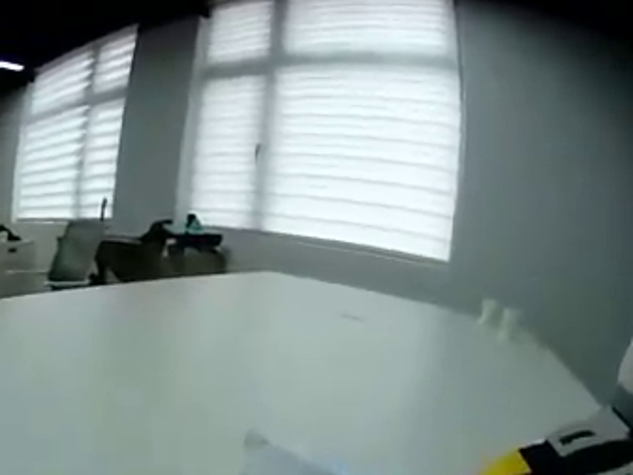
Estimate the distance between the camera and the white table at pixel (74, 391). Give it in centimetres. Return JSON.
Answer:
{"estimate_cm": 32.2}
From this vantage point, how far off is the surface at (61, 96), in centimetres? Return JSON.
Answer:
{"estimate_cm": 316.9}
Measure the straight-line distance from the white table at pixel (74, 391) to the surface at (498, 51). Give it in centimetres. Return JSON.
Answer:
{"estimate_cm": 226.4}
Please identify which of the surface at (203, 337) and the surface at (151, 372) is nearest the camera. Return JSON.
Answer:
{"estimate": "surface at (151, 372)"}
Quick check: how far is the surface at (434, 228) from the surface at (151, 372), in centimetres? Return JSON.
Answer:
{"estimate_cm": 171.9}
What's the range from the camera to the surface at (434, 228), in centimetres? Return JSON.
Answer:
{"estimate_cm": 192.6}
